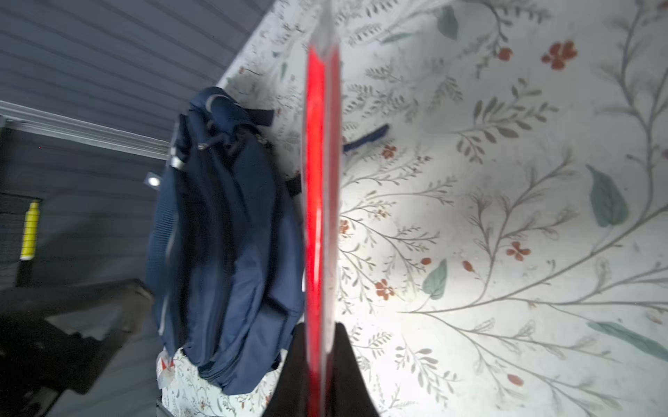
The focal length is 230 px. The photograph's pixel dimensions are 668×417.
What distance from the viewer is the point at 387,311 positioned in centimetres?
22.1

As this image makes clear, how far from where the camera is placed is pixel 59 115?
2.090 ft

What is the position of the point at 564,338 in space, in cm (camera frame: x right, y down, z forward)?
(14.7, 7.7, 14.2)

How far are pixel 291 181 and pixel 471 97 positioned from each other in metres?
0.22

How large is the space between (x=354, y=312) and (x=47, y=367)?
21.8cm

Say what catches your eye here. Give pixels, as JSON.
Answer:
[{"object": "packet", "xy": [320, 181]}]

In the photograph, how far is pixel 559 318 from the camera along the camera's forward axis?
14.4cm

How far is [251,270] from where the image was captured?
0.844ft

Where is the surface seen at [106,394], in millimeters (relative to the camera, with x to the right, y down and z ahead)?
(-558, 465, 604)

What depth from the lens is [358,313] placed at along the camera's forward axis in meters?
0.24

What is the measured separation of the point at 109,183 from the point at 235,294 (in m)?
0.74

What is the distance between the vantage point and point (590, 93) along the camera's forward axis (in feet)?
0.47

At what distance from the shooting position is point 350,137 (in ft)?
0.89

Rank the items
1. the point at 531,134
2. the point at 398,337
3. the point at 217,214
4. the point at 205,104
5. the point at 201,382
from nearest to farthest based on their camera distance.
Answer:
the point at 531,134, the point at 398,337, the point at 217,214, the point at 205,104, the point at 201,382

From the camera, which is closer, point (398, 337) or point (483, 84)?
point (483, 84)

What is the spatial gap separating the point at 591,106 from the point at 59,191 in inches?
39.83

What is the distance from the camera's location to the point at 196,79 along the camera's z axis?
0.60 m

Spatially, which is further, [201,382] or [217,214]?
[201,382]
